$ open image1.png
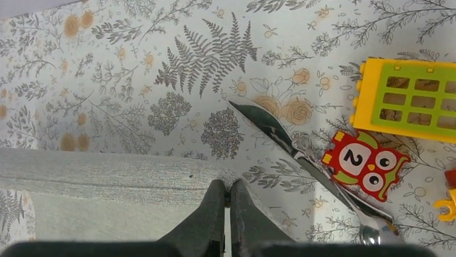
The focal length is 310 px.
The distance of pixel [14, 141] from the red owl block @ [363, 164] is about 63.1 centimeters.
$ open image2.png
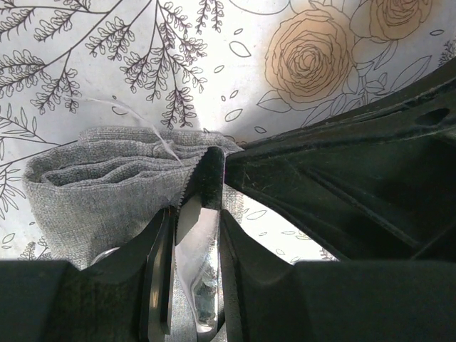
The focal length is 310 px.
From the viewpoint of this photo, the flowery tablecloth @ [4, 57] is 11.2 centimeters away.
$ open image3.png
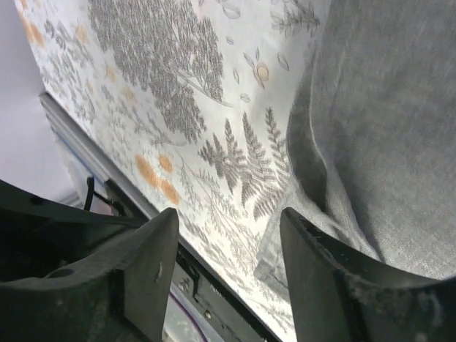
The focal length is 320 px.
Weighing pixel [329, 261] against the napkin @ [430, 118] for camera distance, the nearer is pixel [329, 261].
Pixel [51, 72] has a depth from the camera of 41.0 centimeters.
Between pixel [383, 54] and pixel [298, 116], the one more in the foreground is pixel [383, 54].
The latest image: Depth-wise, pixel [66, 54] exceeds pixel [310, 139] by 18.5 centimeters.
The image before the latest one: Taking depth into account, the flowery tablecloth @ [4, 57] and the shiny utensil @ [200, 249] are 11.6 centimeters apart.
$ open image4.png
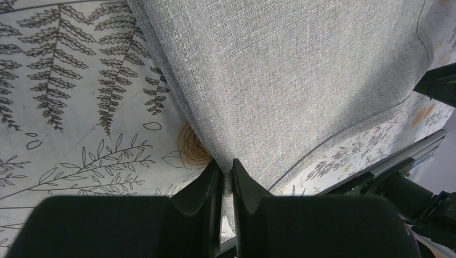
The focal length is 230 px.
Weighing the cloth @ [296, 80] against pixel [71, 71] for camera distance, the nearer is pixel [71, 71].
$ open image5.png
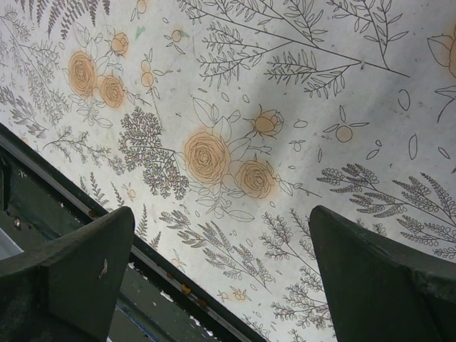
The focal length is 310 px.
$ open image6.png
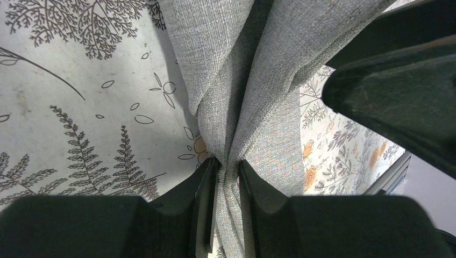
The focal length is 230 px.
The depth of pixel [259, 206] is 6.7 centimeters.
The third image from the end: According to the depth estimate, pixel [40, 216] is 3.2 centimeters from the camera.
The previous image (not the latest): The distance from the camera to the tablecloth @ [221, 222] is 23.4 centimeters.
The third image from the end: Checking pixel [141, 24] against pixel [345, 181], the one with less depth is pixel [141, 24].
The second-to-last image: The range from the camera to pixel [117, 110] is 26.3 centimeters.
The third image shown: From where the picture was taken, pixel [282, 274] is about 23.7 centimeters away.
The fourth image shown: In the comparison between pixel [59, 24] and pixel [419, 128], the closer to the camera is pixel [59, 24].
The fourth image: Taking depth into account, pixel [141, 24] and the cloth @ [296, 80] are 10.4 centimeters apart.
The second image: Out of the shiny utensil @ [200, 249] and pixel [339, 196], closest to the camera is pixel [339, 196].
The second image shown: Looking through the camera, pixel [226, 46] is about 12.6 centimeters away.
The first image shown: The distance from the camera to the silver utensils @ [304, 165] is 33.2 centimeters.
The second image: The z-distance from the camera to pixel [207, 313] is 16.2 centimeters.
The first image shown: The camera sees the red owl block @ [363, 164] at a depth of 29.1 centimeters.
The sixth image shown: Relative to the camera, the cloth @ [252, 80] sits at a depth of 11.5 centimeters.
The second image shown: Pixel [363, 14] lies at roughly 13.0 centimeters from the camera.
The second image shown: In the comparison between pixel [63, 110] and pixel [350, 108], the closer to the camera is pixel [63, 110].
